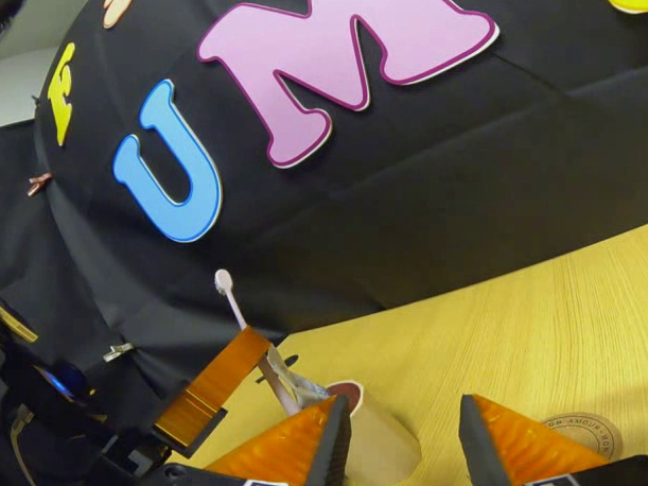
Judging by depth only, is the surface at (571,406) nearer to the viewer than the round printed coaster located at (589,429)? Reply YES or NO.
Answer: NO
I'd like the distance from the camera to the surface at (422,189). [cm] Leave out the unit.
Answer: 43.1
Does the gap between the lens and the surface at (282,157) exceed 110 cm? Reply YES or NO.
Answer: NO
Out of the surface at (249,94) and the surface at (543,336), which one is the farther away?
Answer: surface at (249,94)
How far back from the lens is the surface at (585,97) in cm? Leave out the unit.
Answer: 26.5
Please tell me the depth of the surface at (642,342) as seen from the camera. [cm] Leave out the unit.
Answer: 16.8
